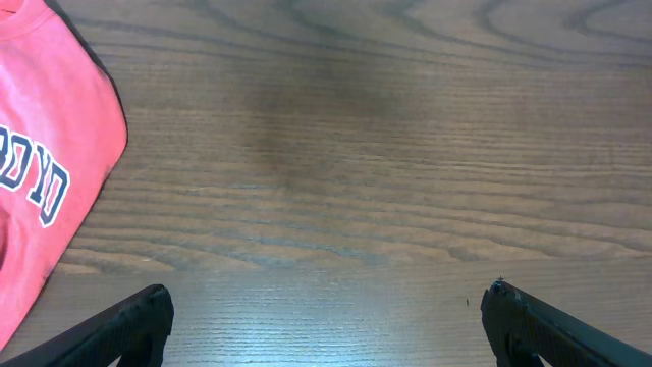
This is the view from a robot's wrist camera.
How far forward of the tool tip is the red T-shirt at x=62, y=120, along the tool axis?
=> 19.2cm
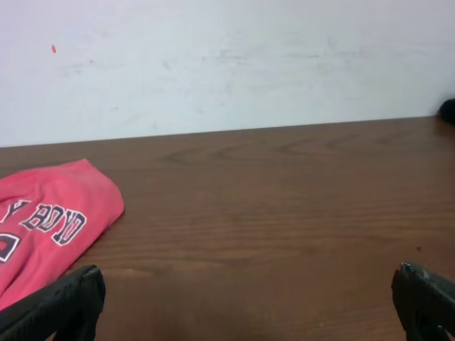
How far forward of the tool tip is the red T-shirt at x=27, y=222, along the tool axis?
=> 22.0cm
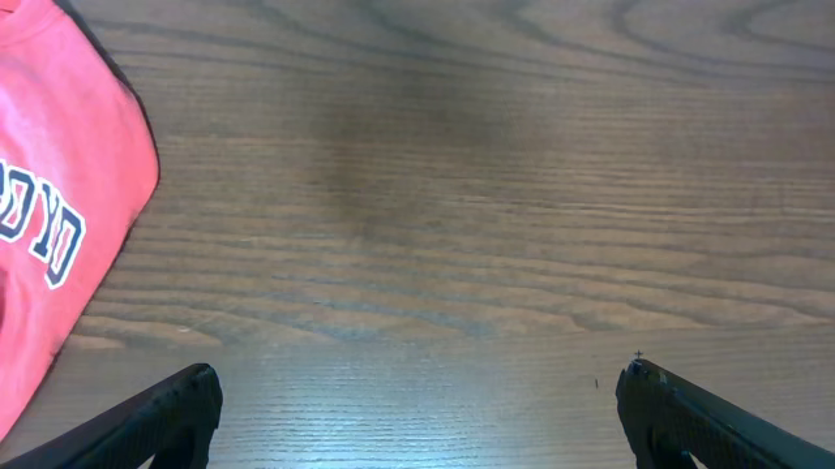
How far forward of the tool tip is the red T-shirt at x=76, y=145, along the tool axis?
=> 19.3cm
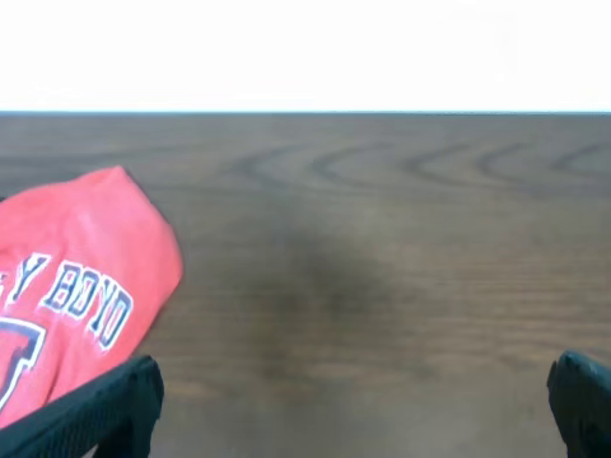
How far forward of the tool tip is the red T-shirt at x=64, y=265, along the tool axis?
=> 24.4cm
